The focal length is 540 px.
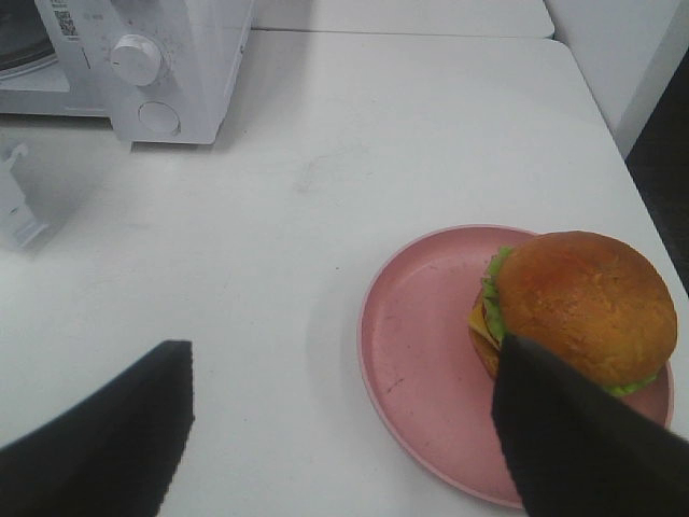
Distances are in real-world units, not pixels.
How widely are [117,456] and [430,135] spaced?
515 mm

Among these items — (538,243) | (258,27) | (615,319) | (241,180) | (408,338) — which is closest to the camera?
(615,319)

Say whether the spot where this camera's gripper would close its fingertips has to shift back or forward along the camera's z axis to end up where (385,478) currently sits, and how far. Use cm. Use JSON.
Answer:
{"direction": "forward", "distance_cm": 22.1}

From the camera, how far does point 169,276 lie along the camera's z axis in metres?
0.439

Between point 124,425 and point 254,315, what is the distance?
1.099 feet

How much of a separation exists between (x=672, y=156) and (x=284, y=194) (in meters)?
1.544

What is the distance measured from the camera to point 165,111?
0.489 m

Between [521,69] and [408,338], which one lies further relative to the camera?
[521,69]

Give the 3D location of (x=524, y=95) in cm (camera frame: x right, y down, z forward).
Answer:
(20.4, -16.1, 61.1)

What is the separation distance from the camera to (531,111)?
59.2 cm

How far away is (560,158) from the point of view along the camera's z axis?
54.3cm

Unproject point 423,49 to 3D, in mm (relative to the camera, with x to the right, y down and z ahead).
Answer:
(98, -234, 668)

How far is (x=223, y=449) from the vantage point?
13.83 inches

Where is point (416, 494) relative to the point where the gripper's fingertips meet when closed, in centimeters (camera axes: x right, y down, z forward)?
(4.4, 12.8, 21.6)

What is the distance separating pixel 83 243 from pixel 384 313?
262mm

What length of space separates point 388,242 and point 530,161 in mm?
184

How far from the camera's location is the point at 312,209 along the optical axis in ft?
1.608

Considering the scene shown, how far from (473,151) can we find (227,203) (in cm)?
25.1

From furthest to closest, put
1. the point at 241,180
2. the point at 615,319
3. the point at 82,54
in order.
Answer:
the point at 241,180 → the point at 82,54 → the point at 615,319

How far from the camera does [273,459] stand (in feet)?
1.141

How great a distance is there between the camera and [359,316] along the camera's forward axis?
0.418 meters

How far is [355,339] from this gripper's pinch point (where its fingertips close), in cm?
28.8

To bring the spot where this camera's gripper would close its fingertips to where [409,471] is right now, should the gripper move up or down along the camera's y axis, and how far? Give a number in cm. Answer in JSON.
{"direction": "down", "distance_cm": 11.7}

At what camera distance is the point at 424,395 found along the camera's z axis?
37.1cm

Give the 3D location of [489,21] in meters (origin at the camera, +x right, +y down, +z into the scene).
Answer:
(0.191, -0.287, 0.716)

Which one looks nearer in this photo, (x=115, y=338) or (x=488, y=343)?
(x=488, y=343)

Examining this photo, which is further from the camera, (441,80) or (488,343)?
(441,80)
